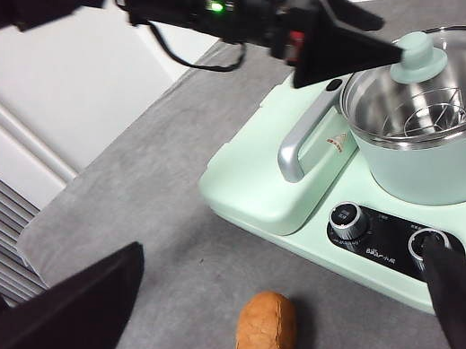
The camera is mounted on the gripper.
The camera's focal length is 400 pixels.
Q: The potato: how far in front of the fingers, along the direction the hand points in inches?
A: 7.6
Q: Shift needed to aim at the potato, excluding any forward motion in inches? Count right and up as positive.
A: [-0.6, -8.7]
